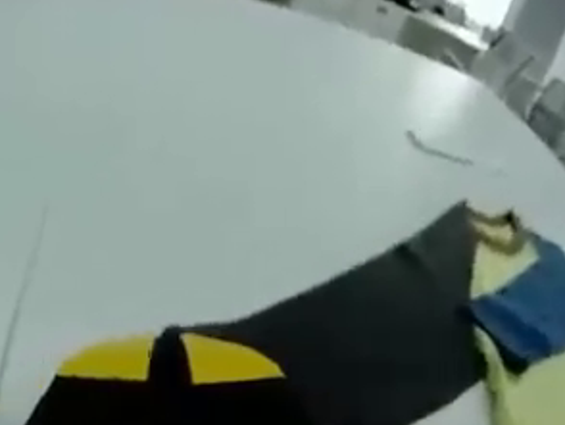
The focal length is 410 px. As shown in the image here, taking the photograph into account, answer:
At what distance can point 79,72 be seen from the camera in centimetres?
38.0

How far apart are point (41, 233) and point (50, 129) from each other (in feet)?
0.391

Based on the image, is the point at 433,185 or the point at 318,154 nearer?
the point at 318,154

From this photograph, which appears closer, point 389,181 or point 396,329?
point 396,329

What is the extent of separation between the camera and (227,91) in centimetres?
46.7

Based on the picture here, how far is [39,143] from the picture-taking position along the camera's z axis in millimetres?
279

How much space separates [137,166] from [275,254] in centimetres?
12.9

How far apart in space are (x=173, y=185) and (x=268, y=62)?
0.357 meters

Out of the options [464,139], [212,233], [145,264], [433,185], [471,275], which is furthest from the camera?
[464,139]

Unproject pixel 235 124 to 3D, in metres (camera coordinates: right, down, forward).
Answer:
(-0.048, -0.092, 0.416)

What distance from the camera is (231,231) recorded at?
0.978 feet

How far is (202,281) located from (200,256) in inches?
0.84

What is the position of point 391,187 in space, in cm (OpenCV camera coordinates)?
(12.2, -2.5, 44.4)

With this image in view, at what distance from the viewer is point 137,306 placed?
221 mm

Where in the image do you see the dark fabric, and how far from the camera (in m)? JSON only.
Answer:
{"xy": [362, 337], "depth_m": 0.272}

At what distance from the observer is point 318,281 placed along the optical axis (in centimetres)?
29.6

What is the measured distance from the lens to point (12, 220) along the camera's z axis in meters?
0.219

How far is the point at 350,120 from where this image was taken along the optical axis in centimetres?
54.3
